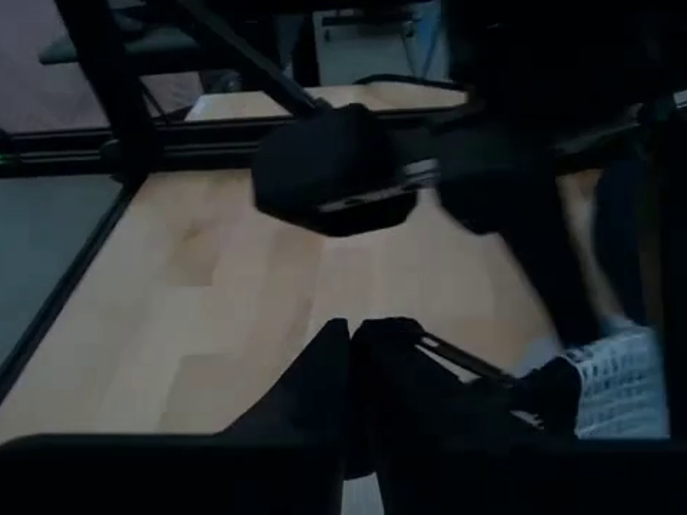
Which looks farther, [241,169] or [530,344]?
[241,169]

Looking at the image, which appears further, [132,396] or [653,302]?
[132,396]

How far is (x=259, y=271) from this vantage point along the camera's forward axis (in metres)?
0.368

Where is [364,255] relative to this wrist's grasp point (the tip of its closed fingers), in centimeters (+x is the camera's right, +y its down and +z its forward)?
(1.3, -2.1, 26.1)

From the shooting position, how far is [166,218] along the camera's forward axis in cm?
42.8

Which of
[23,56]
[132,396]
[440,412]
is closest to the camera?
[440,412]

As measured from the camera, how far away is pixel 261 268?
369 mm

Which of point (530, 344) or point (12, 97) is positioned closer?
point (530, 344)

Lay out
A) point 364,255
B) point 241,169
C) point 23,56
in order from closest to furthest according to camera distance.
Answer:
point 364,255
point 241,169
point 23,56

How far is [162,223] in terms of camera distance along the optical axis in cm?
42.2

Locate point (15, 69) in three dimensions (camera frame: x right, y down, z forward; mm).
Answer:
(-1452, -833, 1931)

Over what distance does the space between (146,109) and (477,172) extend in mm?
430

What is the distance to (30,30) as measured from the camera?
72.72 inches

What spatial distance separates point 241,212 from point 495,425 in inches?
15.18

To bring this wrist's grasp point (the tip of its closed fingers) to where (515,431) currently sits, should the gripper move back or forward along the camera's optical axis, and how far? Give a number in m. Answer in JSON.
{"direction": "back", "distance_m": 0.051}

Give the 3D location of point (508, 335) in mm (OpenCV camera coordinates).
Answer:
(106, 50, 307)

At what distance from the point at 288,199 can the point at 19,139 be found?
0.571 meters

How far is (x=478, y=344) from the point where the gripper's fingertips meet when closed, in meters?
0.215

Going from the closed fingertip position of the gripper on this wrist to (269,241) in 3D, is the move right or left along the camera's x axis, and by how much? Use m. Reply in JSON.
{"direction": "left", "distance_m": 0.066}

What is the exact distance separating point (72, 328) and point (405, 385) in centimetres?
34.7

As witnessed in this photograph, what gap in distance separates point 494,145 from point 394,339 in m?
0.054

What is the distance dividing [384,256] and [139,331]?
194mm

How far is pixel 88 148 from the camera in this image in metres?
0.514

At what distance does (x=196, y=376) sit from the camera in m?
0.301

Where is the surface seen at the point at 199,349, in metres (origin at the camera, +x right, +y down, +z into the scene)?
(-0.101, 0.064, 0.317)

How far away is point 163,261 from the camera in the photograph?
15.19 inches

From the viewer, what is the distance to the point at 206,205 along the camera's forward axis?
43.6 centimetres
